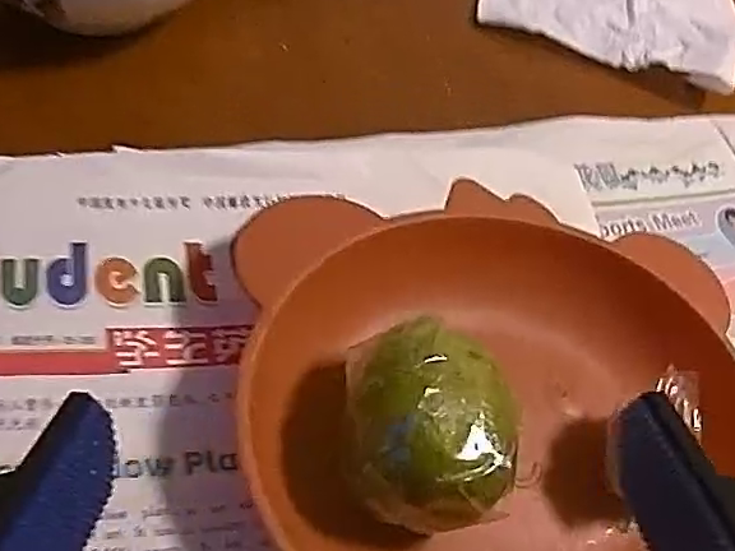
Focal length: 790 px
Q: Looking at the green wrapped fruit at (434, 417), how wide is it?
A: Close to 4.1cm.
